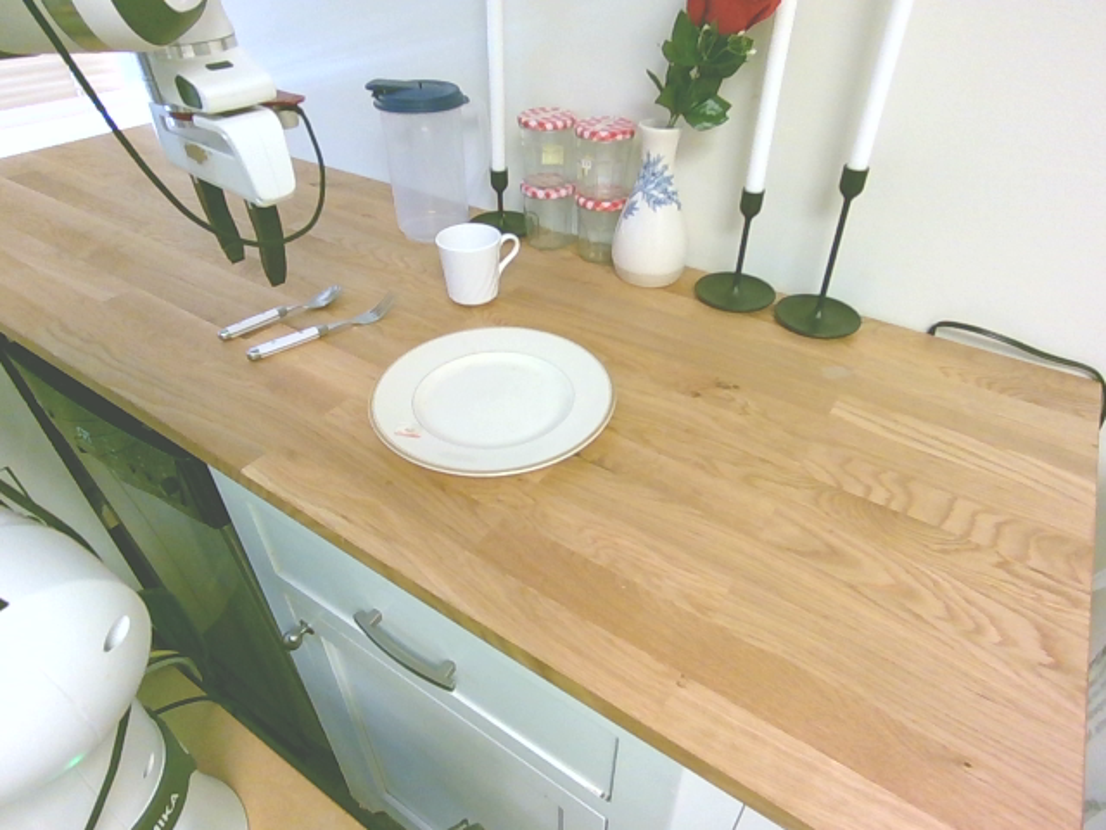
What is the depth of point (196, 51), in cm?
56.5
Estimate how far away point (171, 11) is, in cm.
48.2
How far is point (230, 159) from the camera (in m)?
0.600
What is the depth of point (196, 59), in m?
0.567
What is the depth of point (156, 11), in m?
0.474
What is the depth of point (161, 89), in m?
0.575
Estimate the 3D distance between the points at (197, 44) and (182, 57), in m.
0.017
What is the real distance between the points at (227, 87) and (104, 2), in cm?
10.2
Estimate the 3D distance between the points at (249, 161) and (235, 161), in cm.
2.7
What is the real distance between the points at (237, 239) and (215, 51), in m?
0.207
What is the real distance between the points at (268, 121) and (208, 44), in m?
0.076
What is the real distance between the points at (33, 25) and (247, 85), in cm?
14.2
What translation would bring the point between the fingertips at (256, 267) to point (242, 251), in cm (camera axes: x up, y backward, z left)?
2.2, -2.4, 2.5
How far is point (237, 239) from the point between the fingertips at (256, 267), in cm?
4.5
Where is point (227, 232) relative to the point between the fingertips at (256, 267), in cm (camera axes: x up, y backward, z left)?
3.8, -0.3, 3.3
